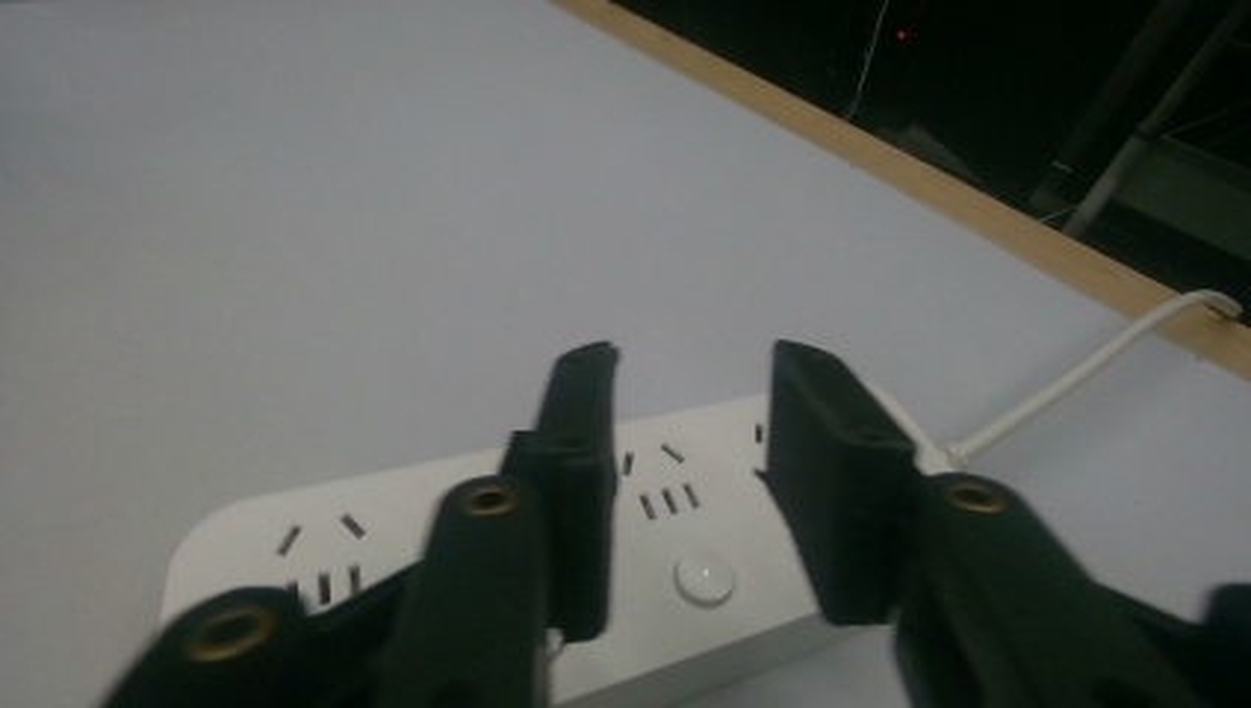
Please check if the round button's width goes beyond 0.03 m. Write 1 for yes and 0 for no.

0

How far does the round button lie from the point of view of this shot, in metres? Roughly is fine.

0.15 m

